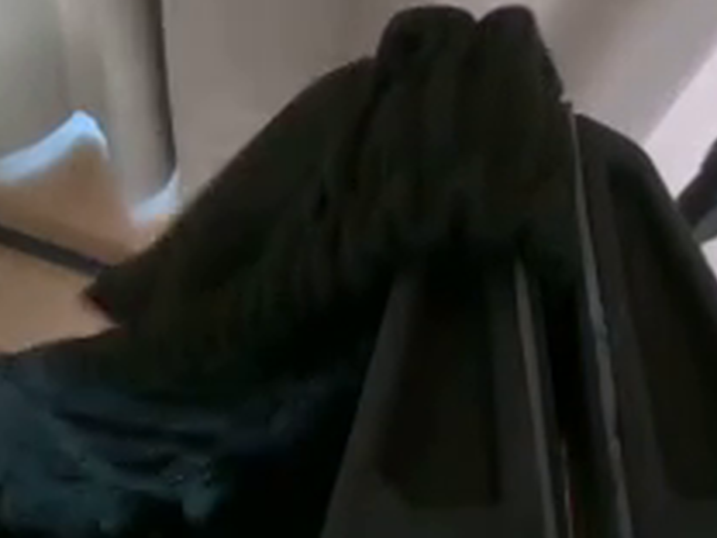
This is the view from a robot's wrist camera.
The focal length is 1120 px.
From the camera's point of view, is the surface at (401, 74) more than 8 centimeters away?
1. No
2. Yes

2.

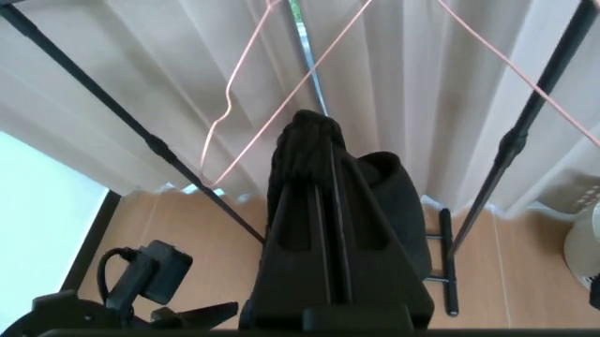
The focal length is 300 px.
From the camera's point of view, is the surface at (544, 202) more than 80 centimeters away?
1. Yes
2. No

1.

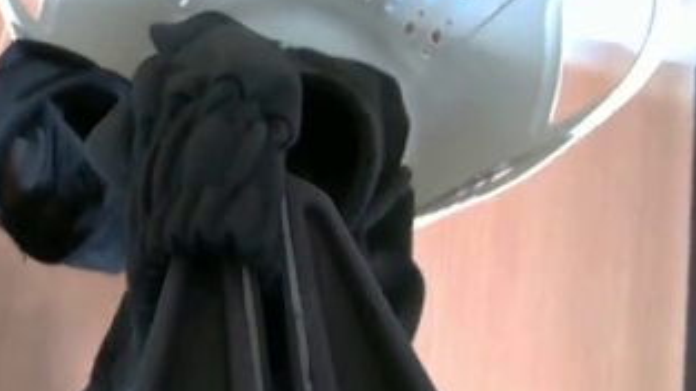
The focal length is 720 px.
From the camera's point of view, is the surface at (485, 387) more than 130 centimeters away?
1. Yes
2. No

2.

